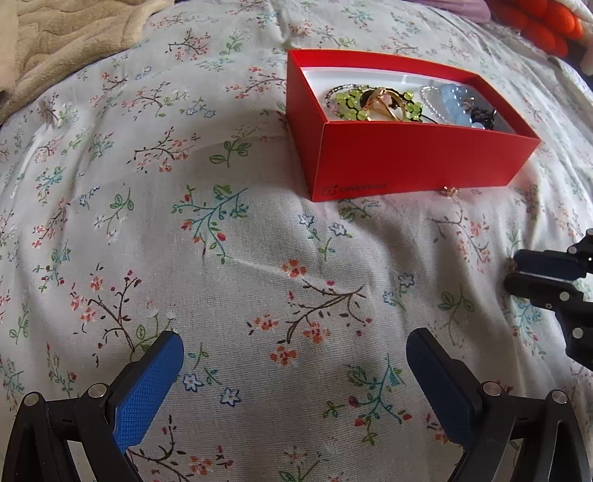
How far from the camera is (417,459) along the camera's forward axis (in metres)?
0.09

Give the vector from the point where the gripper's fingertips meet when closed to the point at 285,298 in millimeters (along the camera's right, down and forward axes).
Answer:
(-5, -11, 0)

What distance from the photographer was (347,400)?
0.11m

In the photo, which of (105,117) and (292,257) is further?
(105,117)

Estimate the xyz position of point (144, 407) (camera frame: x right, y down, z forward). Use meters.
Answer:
(-0.050, 0.052, 0.068)

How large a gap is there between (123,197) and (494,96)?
0.31 metres

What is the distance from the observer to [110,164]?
6.81 inches

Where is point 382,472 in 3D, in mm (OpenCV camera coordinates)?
(39, 103, 90)

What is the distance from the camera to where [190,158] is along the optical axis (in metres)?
0.17

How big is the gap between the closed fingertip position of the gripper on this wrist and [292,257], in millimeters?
32

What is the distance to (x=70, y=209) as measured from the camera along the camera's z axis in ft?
0.52

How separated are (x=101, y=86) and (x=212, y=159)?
10.42 inches

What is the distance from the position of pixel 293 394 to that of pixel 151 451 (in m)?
0.08

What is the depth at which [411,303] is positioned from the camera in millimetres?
134

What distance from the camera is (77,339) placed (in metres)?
0.11

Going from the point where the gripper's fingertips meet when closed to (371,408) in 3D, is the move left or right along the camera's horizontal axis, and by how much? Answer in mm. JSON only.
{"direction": "right", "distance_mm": 34}

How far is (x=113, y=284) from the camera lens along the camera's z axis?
0.13 metres

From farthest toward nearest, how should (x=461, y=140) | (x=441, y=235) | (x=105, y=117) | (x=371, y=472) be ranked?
(x=105, y=117) > (x=441, y=235) > (x=461, y=140) > (x=371, y=472)

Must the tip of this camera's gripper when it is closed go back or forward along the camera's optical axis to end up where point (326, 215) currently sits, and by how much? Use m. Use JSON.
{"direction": "forward", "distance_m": 0.022}

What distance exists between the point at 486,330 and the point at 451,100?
0.555ft

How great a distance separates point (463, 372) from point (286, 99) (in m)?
0.20

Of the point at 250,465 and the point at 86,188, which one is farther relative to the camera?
the point at 86,188

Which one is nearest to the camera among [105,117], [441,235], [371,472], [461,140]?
[371,472]

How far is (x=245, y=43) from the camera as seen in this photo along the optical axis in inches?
10.00

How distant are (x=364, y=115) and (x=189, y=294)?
134 mm

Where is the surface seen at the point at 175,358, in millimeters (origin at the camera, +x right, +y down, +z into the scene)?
(-49, 44, 97)
